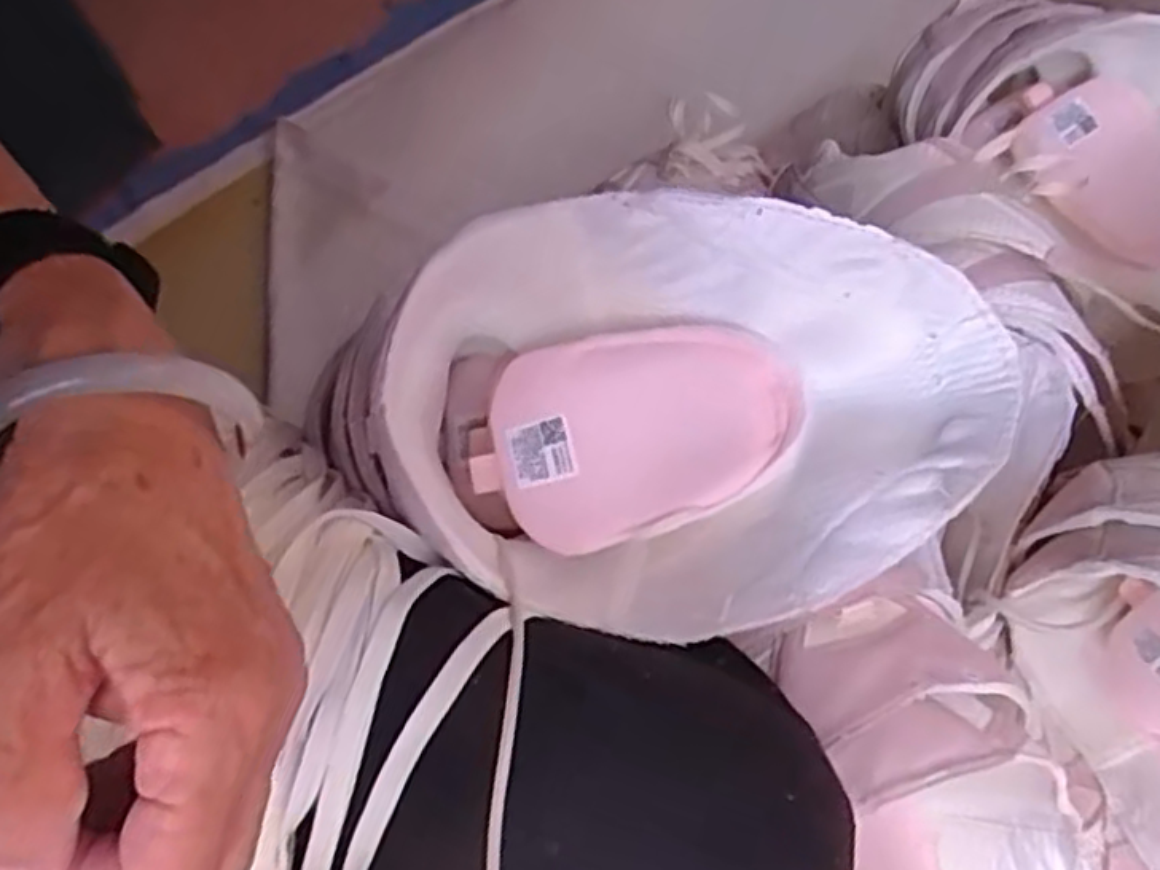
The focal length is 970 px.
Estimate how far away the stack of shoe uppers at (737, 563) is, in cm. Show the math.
Edge pixels: (355, 335), (981, 492)
Actual size ≈ 26.0 cm
Size in the image = √((981 − 355)² + (492 − 335)²) = 645 px
Distance from the camera = focal length × actual size / size in the image = 970 × 26.0 / 645 = 39.1 cm
